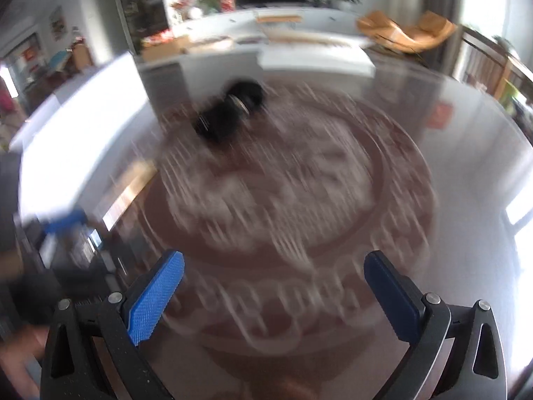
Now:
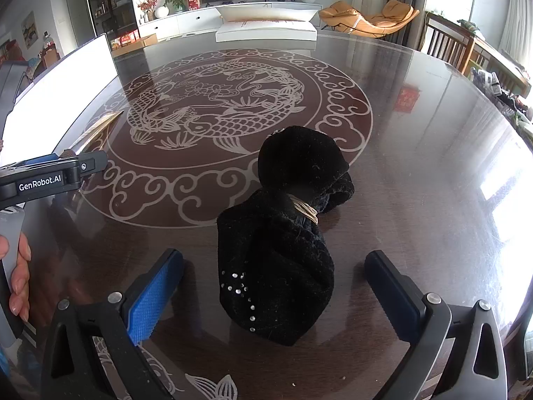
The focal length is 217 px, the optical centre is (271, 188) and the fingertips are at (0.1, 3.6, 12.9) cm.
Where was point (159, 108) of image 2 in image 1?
[200, 171]
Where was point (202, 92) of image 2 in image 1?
[251, 152]
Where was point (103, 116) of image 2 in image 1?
[133, 165]
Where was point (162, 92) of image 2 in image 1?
[203, 144]
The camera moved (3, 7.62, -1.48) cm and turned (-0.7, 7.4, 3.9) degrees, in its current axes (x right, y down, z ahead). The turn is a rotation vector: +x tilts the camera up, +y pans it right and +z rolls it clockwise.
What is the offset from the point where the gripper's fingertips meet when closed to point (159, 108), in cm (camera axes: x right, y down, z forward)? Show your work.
Same point in image 1: (200, 171)
Lens distortion: too large to triangulate
Depth: about 20.9 cm
Right of the camera: about -12.7 cm
Down from the camera: about -9.0 cm
From the fingertips = (right, down, depth) - fingertips = (-12.7, -9.0, 20.9) - (0.1, 3.6, 12.9) = (-12.8, -12.6, 8.0) cm
If I closed now, would that point be between the fingertips? no
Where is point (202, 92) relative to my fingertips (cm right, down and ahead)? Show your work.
Same point in image 1: (251, 152)
Lens distortion: too large to triangulate
Depth: about 22.5 cm
Right of the camera: about -8.0 cm
Down from the camera: about -11.2 cm
From the fingertips = (right, down, depth) - fingertips = (-8.0, -11.2, 22.5) - (0.1, 3.6, 12.9) = (-8.1, -14.8, 9.6) cm
If I closed now, would that point be between the fingertips? no
